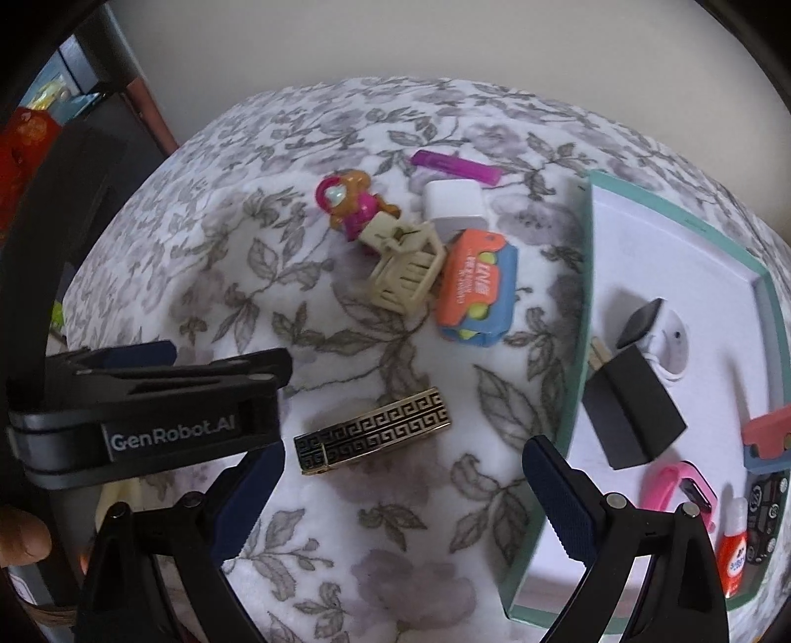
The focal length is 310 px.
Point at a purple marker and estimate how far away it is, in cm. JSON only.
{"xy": [455, 166], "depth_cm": 22.1}
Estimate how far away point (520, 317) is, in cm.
16.9
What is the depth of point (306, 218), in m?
0.232
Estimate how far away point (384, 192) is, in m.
0.229
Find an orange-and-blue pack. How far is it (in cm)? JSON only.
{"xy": [477, 292], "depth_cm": 15.6}
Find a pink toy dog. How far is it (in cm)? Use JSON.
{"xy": [354, 208], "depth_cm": 18.0}
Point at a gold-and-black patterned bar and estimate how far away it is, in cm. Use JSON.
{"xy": [373, 431], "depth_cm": 14.2}
